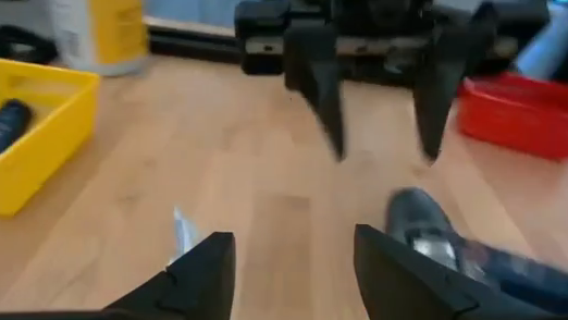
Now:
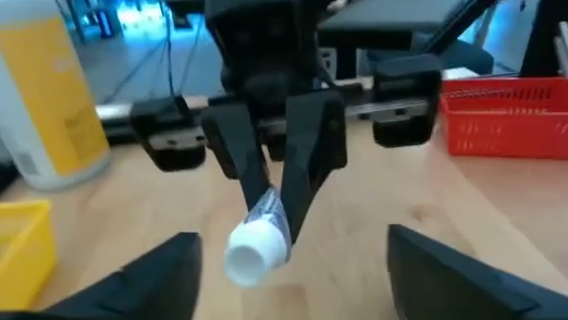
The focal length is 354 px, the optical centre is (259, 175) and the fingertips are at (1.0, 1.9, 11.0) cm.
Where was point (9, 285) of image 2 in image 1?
[52, 139]
